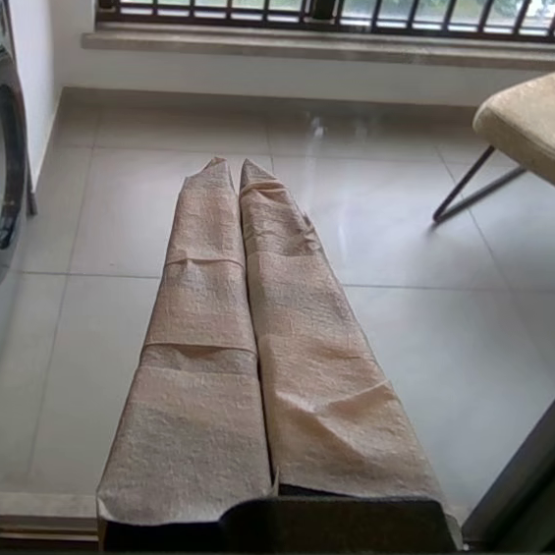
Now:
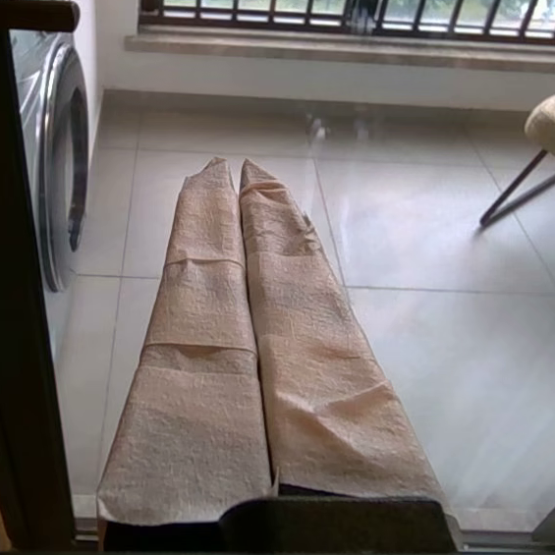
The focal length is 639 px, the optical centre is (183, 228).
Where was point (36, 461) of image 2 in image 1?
out of view
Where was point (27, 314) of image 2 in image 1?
out of view
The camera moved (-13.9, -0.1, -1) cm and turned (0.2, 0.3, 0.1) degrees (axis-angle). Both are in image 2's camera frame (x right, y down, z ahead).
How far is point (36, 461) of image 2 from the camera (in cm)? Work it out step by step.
In image 1: out of view, so can't triangulate
Depth ~ 90.5 cm
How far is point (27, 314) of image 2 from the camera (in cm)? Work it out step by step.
In image 1: out of view, so can't triangulate
Depth ~ 70.2 cm
